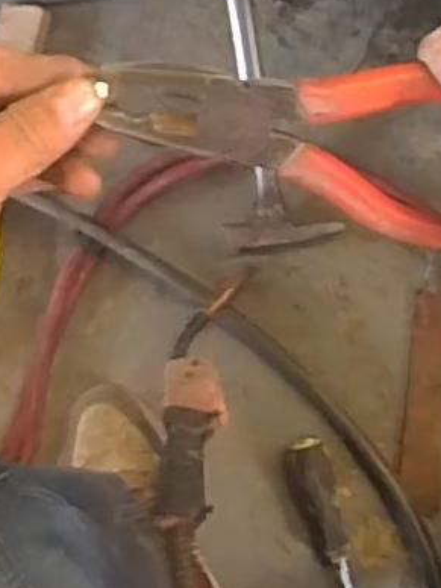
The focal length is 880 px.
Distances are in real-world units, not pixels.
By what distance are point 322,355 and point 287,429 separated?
78 mm

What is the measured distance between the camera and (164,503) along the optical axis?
71.4 centimetres

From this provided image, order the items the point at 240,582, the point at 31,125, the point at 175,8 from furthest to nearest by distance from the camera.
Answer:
the point at 175,8, the point at 240,582, the point at 31,125

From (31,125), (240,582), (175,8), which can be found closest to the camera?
(31,125)

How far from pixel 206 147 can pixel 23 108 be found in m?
0.07

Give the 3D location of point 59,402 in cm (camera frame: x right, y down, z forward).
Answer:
(-15.6, 10.5, 85.6)

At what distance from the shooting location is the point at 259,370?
834mm

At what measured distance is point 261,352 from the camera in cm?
83.7

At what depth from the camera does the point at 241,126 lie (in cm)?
31.8

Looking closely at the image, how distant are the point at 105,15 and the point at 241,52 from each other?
0.576 feet

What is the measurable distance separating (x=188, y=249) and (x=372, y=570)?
34.7 centimetres

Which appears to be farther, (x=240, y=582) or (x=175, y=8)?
(x=175, y=8)

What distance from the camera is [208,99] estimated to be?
0.32 metres

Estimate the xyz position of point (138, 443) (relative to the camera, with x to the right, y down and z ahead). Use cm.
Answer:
(-7.3, 13.3, 78.2)

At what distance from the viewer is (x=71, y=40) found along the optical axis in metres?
0.90

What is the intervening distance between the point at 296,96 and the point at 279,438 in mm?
542

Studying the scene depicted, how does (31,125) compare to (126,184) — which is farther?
(126,184)

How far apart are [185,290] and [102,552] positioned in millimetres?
337

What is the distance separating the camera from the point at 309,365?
0.83 m

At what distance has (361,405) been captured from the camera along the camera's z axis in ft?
2.69

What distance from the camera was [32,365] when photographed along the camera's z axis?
2.807ft

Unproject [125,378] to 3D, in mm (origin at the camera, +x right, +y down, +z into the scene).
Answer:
(-93, 82, 856)
